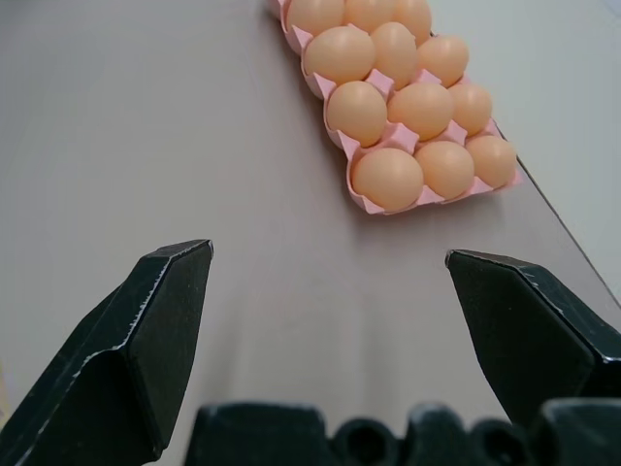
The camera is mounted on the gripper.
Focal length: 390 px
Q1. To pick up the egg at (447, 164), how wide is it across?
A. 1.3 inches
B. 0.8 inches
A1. A

